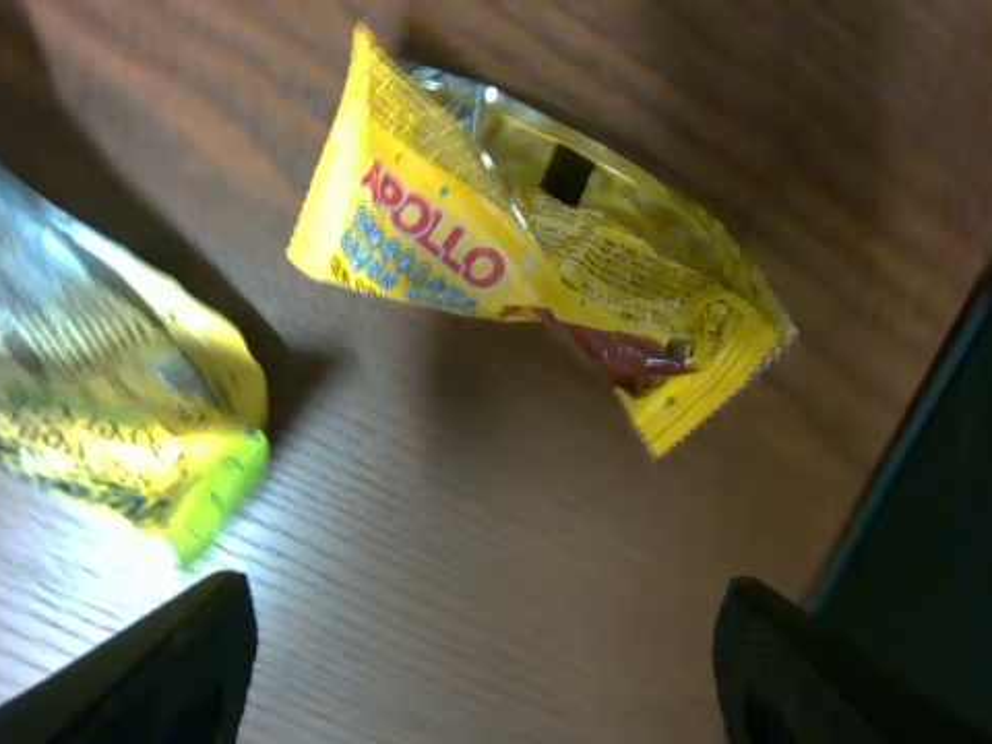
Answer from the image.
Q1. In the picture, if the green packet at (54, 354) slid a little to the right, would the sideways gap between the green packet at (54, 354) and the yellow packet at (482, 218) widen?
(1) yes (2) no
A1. 2

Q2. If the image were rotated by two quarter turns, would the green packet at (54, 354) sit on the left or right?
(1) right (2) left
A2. 1

